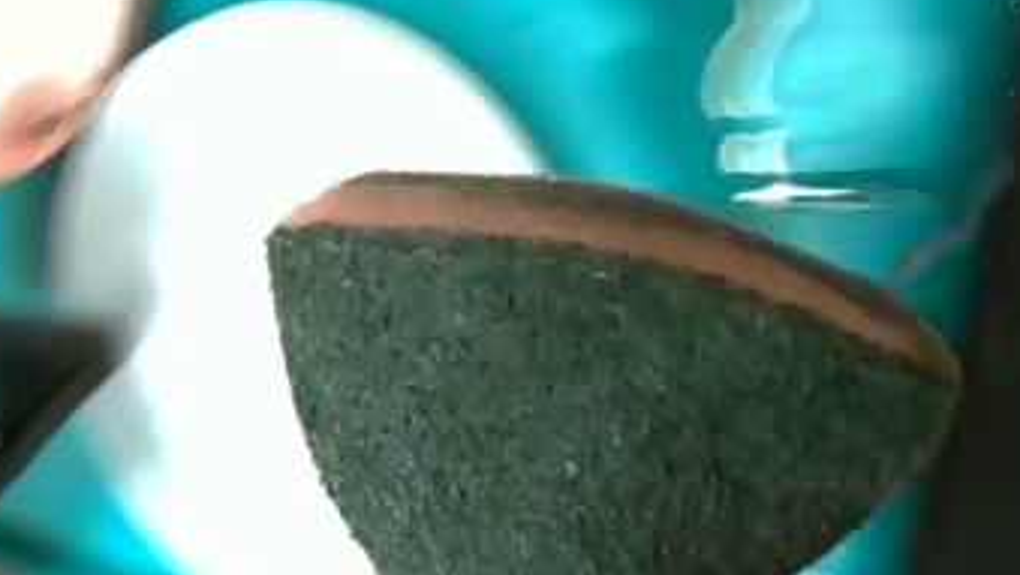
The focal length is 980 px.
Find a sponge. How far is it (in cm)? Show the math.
Pixel: (615, 398)
Endpoints: (357, 533), (753, 238)
Apparent size = √((753 − 357)² + (533 − 238)²) = 494 px
Physical size ≈ 4.1 cm
Distance from the camera = focal length × physical size ÷ apparent size = 980 × 4.1 ÷ 494 = 8.1 cm
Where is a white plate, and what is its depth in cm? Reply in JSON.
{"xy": [296, 94], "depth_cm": 27.8}
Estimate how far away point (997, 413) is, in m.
0.21
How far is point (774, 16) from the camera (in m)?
0.22
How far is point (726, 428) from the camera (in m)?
0.07
